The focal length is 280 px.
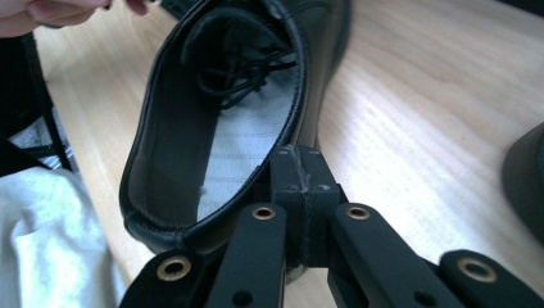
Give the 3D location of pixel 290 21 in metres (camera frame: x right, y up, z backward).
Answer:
(0.010, 0.070, -0.147)

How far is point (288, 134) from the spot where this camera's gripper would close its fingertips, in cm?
2.1

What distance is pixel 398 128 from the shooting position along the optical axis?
179mm

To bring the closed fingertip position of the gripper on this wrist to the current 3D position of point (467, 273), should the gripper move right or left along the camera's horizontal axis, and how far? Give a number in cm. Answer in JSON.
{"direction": "right", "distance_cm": 2.9}

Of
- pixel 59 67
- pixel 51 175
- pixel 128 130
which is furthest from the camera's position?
pixel 59 67

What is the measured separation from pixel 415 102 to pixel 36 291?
29.3 cm

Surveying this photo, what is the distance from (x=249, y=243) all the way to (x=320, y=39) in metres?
0.146

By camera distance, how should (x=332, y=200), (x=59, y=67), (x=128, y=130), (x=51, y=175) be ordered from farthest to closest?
(x=59, y=67) → (x=51, y=175) → (x=128, y=130) → (x=332, y=200)

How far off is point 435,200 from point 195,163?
6.14 inches

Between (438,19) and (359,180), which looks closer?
(359,180)

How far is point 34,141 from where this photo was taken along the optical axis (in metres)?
1.203

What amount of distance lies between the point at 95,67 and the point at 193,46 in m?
0.179

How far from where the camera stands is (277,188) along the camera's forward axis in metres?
0.081

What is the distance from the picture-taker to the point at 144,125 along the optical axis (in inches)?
6.80

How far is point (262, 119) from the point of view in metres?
0.211

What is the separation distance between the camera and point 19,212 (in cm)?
23.5

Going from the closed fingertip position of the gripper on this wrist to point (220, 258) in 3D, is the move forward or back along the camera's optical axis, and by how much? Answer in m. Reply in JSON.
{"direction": "back", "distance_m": 0.048}

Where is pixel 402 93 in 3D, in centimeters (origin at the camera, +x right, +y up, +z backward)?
(8.8, 4.1, -18.8)

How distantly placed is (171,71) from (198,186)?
0.082m

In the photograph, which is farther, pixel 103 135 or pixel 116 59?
pixel 116 59

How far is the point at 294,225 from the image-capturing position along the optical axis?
81 mm

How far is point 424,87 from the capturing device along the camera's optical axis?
18.4 cm

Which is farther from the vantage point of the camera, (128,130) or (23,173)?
(23,173)

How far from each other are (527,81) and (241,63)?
184 mm

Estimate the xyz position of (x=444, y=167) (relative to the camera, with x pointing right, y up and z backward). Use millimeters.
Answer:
(102, -8, -163)

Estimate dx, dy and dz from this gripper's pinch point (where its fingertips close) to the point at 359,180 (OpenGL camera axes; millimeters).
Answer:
(47, -10, -62)

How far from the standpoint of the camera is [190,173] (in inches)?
7.76
